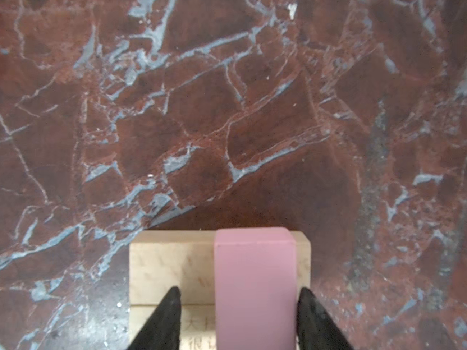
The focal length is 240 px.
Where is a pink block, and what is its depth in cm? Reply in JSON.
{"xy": [256, 287], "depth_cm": 8.7}
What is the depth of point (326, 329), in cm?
7.1
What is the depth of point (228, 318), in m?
0.087
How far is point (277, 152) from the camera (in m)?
0.115
